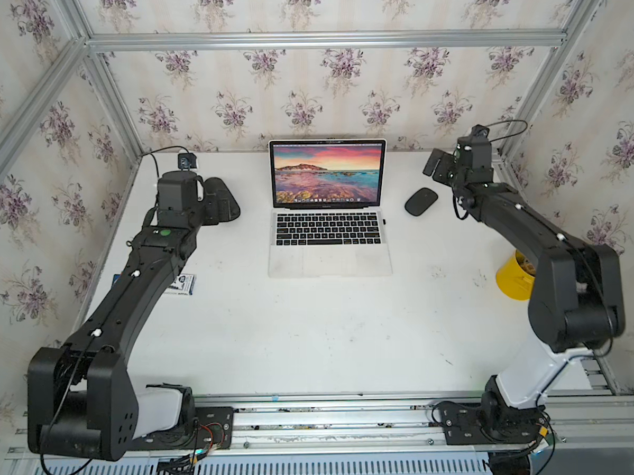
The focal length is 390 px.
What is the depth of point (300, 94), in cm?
112.9
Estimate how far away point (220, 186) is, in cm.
112.8
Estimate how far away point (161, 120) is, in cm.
118.1
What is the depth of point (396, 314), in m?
0.894
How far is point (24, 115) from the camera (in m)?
0.748
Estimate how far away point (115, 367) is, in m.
0.404
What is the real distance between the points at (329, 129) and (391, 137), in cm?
20.3
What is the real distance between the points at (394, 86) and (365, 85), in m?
0.086
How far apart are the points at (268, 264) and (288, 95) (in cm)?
49.0
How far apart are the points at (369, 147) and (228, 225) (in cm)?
43.2
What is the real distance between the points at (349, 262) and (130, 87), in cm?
78.2
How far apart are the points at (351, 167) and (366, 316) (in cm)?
37.3
